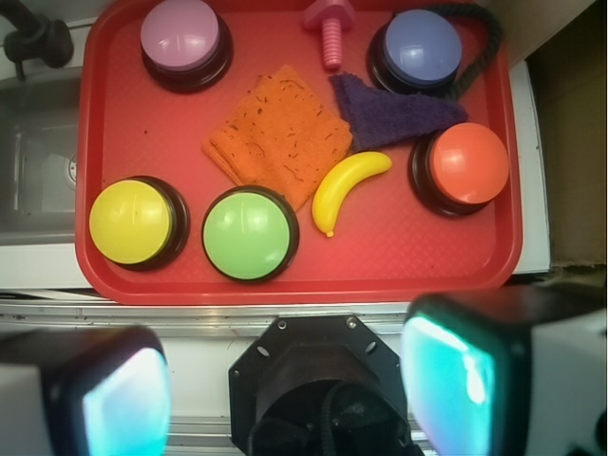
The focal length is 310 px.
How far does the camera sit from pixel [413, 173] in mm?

281 mm

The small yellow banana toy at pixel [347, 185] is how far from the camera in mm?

272 mm

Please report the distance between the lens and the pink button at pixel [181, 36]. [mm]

266 mm

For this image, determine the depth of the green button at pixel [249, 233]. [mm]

254 mm

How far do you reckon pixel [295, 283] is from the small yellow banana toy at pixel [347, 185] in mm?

98 mm

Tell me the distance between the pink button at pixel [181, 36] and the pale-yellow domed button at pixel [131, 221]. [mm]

168 mm

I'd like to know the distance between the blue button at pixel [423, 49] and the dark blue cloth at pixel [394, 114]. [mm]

64 mm

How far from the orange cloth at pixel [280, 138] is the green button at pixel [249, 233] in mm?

91 mm

